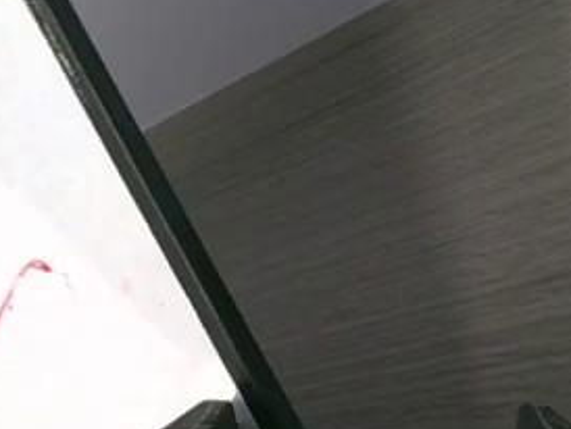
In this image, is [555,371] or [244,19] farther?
[244,19]

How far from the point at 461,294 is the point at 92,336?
0.127 metres

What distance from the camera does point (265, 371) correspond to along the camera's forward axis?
14.4cm

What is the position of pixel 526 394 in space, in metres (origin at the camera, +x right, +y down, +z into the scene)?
(0.067, 0.050, 0.219)

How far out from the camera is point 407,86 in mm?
305

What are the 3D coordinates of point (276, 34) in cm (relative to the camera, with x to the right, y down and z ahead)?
(-0.3, -7.5, 36.1)

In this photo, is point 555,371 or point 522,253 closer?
point 555,371

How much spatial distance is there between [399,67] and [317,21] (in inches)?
2.11

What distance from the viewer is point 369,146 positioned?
0.307m

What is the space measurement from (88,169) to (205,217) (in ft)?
0.711

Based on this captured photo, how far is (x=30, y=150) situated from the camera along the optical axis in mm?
161

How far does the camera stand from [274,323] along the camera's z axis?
31.0 centimetres

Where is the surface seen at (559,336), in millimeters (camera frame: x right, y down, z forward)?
(76, 34, 218)

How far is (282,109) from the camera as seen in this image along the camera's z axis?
35.8cm

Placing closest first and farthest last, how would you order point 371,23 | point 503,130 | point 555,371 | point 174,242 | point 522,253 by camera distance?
1. point 174,242
2. point 555,371
3. point 522,253
4. point 503,130
5. point 371,23

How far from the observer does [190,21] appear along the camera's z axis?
0.364 meters

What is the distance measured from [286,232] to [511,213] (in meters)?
0.104

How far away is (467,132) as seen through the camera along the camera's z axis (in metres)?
0.274

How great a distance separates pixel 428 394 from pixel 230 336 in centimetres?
11.9

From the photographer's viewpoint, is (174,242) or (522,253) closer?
(174,242)

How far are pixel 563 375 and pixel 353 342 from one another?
0.269ft

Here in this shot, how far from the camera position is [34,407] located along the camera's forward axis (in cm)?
17.7

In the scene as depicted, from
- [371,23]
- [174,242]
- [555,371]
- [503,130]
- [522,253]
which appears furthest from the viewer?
[371,23]
